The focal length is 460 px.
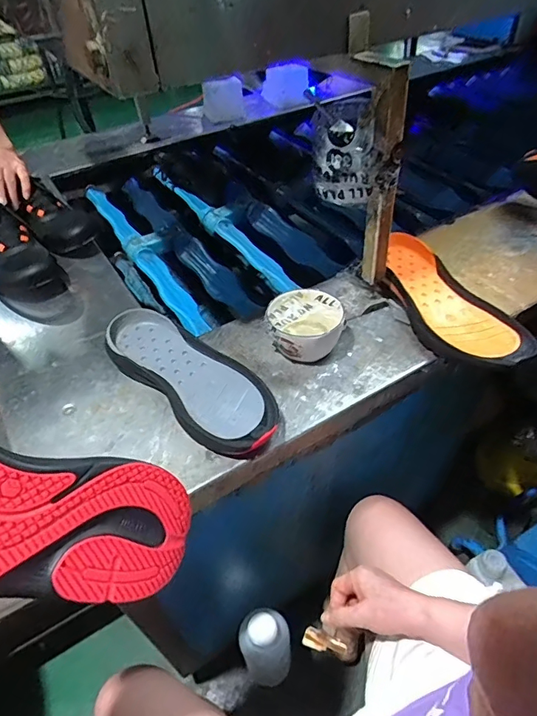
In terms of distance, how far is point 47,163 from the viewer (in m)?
1.30

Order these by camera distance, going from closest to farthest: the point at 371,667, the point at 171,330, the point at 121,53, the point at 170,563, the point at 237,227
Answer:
the point at 170,563, the point at 121,53, the point at 371,667, the point at 171,330, the point at 237,227

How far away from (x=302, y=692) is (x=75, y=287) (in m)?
0.97

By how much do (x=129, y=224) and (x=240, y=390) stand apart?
2.391 ft

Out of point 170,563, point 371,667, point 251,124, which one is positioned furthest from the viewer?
point 251,124

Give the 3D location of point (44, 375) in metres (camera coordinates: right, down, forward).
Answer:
(-0.319, 0.025, 0.649)

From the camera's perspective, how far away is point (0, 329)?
2.745 feet

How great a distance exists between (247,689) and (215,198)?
1.12m

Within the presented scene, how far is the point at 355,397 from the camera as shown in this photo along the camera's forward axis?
0.59m

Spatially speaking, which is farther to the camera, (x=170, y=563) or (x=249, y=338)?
(x=249, y=338)

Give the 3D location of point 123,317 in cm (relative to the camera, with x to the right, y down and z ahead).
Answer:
(-21.1, -5.9, 65.9)

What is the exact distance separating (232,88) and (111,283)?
0.82m

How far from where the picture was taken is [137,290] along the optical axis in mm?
1301

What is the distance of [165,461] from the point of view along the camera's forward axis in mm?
538

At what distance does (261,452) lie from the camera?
1.758ft

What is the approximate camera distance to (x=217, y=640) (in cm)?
85.3

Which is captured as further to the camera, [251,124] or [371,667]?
[251,124]

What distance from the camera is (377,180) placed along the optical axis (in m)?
0.57

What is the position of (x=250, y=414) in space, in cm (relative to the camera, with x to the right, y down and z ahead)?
(-2.2, 6.8, 55.0)

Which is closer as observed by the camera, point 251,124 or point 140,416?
point 140,416

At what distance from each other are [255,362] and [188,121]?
1200mm

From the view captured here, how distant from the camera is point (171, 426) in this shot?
1.883 feet

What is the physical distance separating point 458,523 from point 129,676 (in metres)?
0.95
